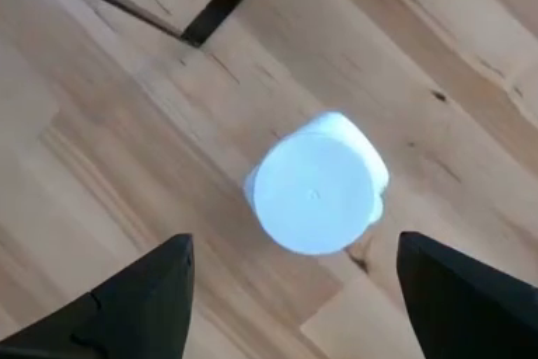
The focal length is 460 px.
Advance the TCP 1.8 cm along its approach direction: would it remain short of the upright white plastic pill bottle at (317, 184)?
yes
